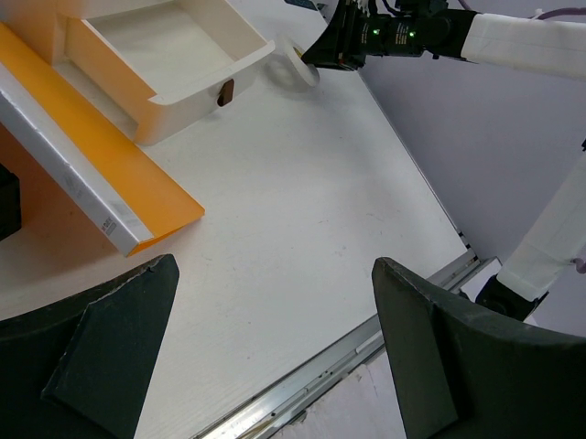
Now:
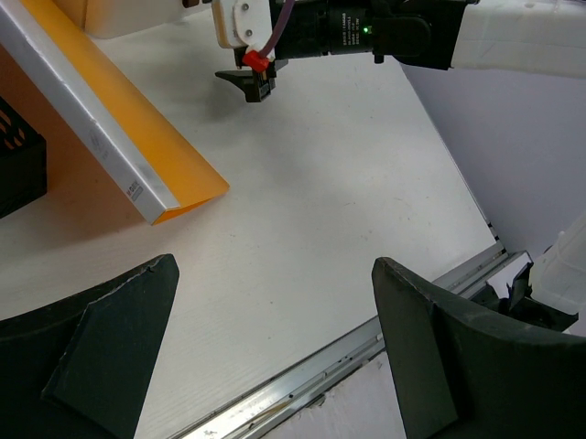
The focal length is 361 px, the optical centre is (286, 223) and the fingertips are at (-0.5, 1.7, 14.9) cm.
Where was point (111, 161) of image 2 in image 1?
[85, 200]
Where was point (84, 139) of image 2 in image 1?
[59, 181]
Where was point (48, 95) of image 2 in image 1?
[22, 141]
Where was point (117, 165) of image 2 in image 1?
[91, 204]
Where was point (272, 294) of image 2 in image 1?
[250, 315]
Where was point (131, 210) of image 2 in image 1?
[106, 243]
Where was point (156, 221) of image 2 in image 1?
[130, 253]
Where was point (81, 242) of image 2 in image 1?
[58, 275]
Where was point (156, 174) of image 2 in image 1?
[129, 209]
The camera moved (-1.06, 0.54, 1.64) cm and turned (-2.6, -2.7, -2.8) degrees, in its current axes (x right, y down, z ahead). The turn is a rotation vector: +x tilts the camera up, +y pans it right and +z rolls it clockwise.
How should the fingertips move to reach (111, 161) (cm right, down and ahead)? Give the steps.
Match in image 1: (85, 200)
Lens distortion: small
With the camera's turn undone = (85, 200) rotated by (2.6, 2.7, 2.8) degrees = (108, 175)
Disparity in y = 175 − 161 = 14 px
Pixels from centre = 175 − 223 = -48 px
Depth = (focal length × move down − pixels from centre × move ahead) / disparity = (361 × 0.54 − (-48) × 1.64) / 14 = (194.94 − (-78.72)) / 14 = 273.66 / 14 = 19.5 cm
Right of the camera = (x − centre x) × depth / focal length = (111 − 286) × 19.5 / 361 = -9.5 cm
Down from the camera = (y − centre y) × depth / focal length = (161 − 223) × 19.5 / 361 = -3.3 cm
From the fingertips = (right, down, depth) − fingertips = (-9.5, -3.3, 19.5) − (-0.5, 1.7, 14.9) = (-9.0, -5.0, 4.6) cm
Would closing now pinch that exact spot? no
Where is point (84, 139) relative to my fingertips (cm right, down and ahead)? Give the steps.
Match in image 1: (59, 181)
Lens distortion: small
With the camera's turn undone = (59, 181) rotated by (2.6, 2.7, 2.8) degrees = (83, 155)
Disparity in y = 155 − 139 = 16 px
Pixels from centre = 155 − 223 = -68 px
Depth = (focal length × move down − pixels from centre × move ahead) / disparity = (361 × 0.54 − (-68) × 1.64) / 16 = (194.94 − (-111.52)) / 16 = 306.46 / 16 = 19.2 cm
Right of the camera ≈ -10.9 cm
Down from the camera ≈ -4.5 cm
From the fingertips = (right, down, depth) − fingertips = (-10.9, -4.5, 19.2) − (-0.5, 1.7, 14.9) = (-10.4, -6.2, 4.3) cm
Would closing now pinch that exact spot? no
